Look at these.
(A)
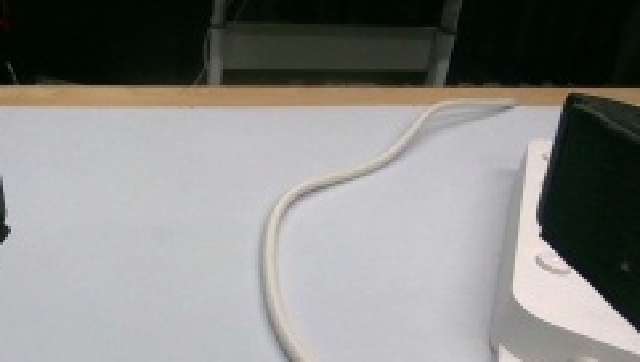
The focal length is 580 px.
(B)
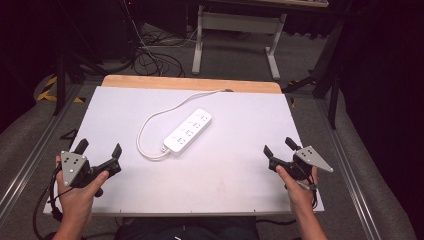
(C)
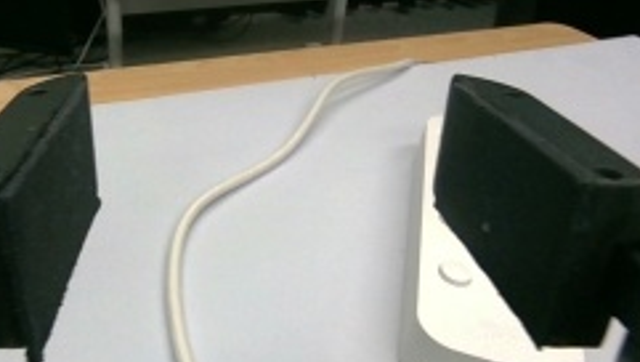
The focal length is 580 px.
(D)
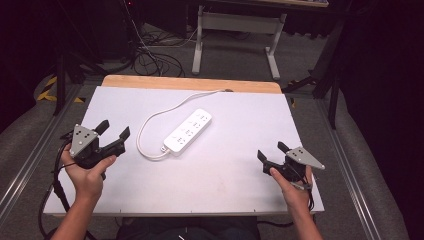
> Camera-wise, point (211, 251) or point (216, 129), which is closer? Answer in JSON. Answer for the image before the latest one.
{"value": "point (211, 251)"}
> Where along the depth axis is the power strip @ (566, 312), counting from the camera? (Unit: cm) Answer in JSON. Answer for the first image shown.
{"value_cm": 26.1}
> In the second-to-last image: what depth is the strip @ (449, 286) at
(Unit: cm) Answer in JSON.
{"value_cm": 28.0}
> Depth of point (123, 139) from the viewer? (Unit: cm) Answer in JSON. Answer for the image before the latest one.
{"value_cm": 39.5}
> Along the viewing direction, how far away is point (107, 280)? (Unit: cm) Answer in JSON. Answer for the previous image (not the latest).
{"value_cm": 29.0}
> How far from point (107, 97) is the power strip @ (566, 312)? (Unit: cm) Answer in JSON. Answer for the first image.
{"value_cm": 41.5}
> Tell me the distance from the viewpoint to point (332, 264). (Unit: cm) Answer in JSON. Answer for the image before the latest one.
{"value_cm": 32.6}
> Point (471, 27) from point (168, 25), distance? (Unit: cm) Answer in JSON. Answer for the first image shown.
{"value_cm": 143.3}
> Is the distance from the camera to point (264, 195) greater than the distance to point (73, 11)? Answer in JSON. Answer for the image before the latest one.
{"value": false}
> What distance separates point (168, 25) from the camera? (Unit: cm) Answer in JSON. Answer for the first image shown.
{"value_cm": 192.7}
